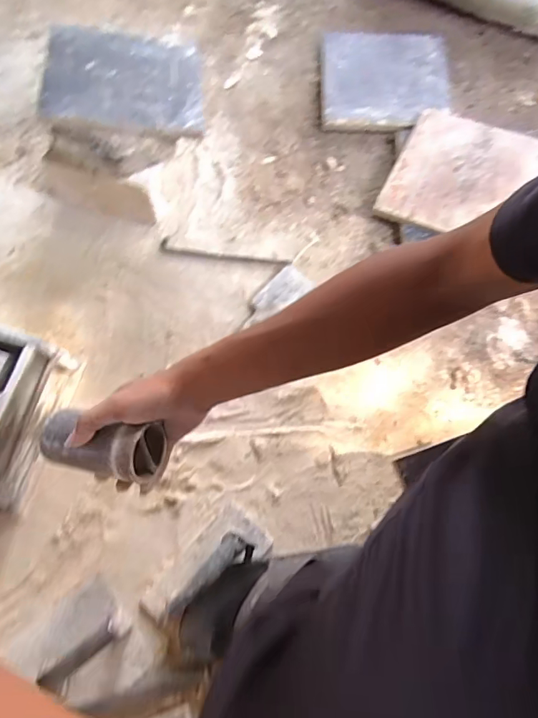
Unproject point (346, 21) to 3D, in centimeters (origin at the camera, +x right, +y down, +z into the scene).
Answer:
(16.5, -71.8, 98.4)

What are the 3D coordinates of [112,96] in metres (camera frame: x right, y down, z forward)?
(-0.240, -0.401, 0.707)

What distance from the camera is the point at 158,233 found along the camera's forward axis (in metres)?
0.822

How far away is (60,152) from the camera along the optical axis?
0.723 meters

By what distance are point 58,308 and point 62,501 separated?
1.027 feet

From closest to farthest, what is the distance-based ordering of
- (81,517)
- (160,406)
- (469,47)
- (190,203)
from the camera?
(160,406)
(81,517)
(190,203)
(469,47)

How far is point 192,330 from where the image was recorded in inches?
30.16

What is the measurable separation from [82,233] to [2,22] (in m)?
0.537

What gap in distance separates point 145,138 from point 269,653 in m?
0.708

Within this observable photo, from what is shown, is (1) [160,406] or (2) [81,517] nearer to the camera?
(1) [160,406]

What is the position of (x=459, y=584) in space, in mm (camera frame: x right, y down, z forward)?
(106, 126, 259)

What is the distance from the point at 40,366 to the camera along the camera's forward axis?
643mm

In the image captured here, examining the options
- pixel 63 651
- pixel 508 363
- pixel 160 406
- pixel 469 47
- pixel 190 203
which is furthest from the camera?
pixel 469 47

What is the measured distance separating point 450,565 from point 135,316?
62.8 centimetres

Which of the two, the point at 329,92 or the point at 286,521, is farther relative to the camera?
the point at 329,92

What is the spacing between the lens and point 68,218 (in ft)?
2.702

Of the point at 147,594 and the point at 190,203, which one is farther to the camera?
the point at 190,203

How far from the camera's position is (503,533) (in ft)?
0.984

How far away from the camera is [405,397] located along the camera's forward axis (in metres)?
0.728

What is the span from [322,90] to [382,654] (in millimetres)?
964

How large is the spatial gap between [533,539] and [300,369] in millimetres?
222

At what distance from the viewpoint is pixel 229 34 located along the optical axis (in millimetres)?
976

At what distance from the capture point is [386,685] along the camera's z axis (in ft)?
0.710
